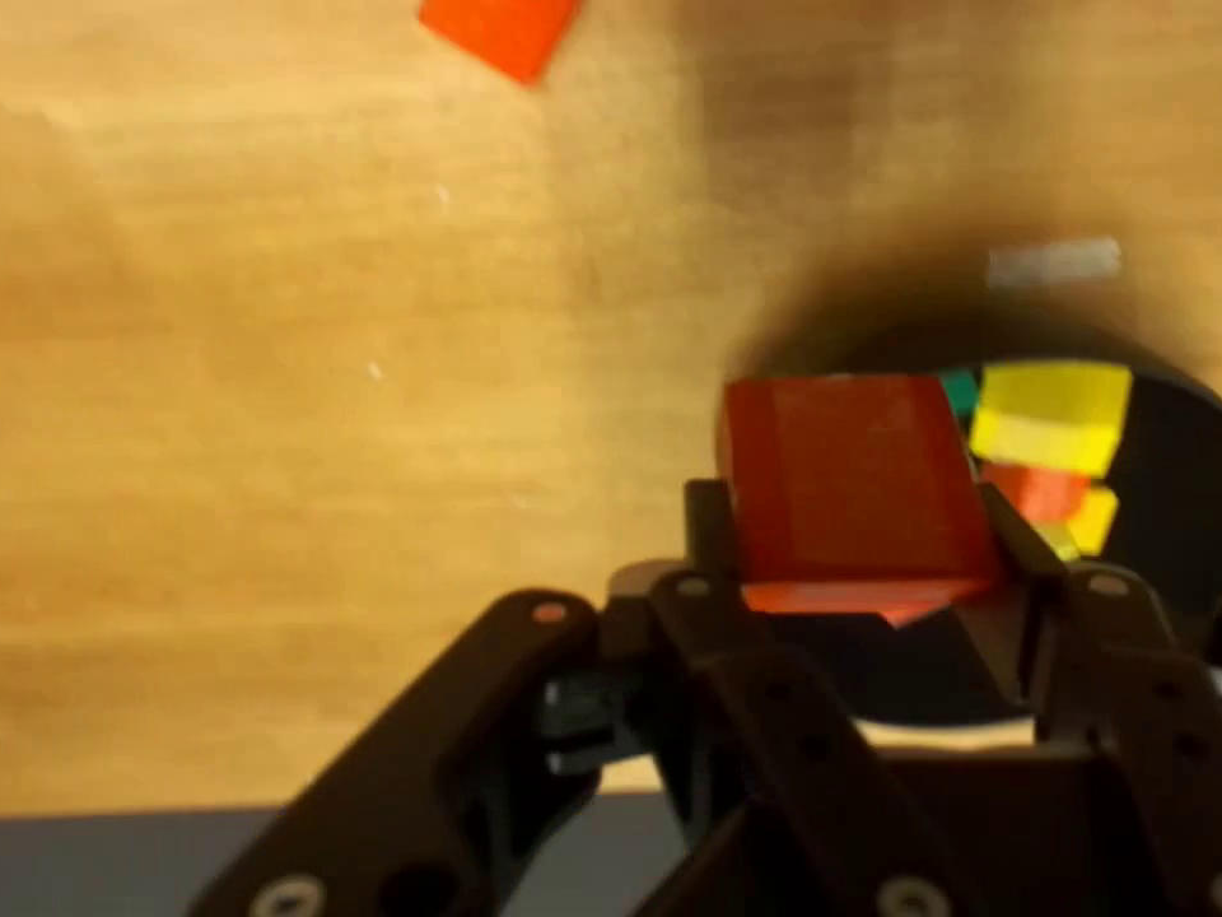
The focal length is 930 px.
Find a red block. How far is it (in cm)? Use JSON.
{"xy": [862, 524], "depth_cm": 14.9}
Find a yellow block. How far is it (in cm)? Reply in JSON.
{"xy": [1048, 422], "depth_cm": 27.1}
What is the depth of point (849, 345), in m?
0.314
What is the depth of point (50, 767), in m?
0.481
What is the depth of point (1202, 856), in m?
0.072
